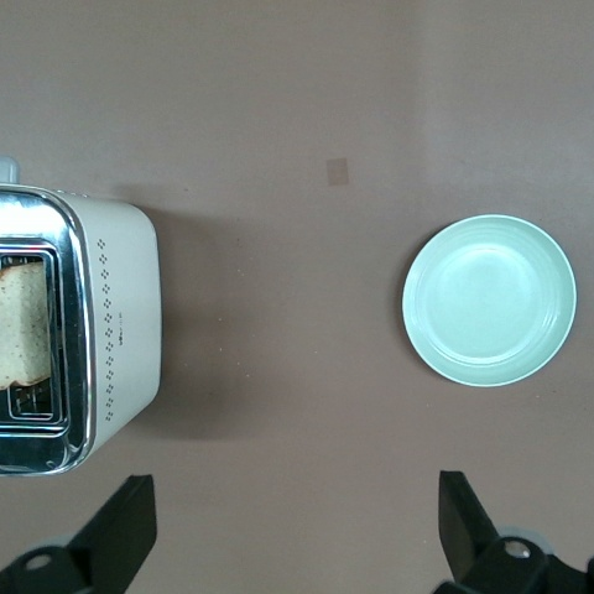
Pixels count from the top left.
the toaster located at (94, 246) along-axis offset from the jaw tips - 253 millimeters.
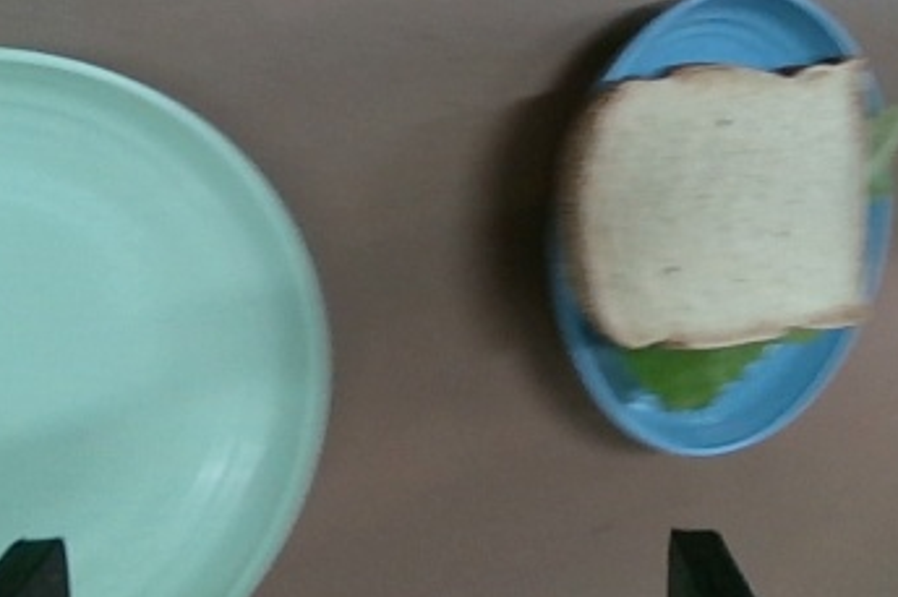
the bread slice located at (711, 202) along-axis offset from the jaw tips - 214 millimeters.
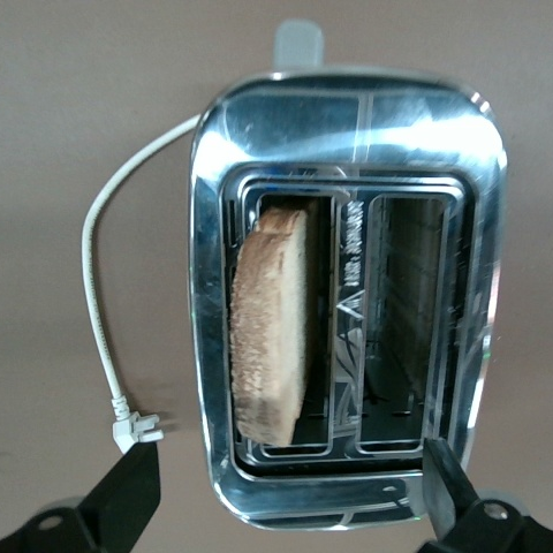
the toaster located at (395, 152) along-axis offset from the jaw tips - 44 millimeters.
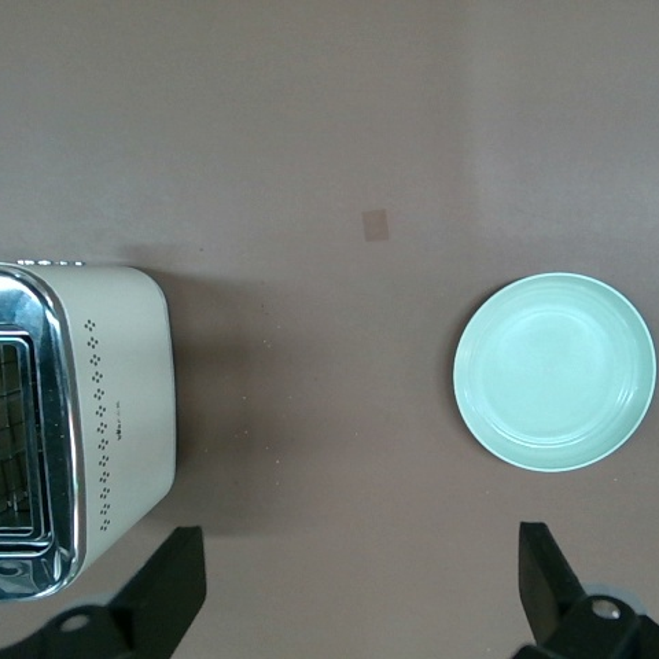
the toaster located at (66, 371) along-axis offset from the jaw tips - 205 millimeters.
